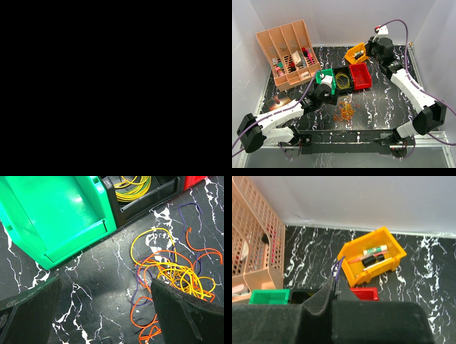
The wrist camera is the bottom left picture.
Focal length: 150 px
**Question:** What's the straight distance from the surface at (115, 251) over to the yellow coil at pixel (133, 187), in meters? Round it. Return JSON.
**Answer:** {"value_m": 0.11}

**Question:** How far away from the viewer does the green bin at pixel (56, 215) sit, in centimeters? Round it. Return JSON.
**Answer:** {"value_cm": 25}

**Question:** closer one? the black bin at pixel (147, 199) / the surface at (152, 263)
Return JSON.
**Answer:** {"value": "black bin at pixel (147, 199)"}

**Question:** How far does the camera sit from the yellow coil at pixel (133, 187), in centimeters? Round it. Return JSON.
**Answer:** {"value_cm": 25}

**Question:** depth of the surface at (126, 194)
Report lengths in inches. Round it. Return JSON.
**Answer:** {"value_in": 9}

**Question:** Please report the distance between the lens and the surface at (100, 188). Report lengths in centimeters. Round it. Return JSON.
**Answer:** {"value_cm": 18}

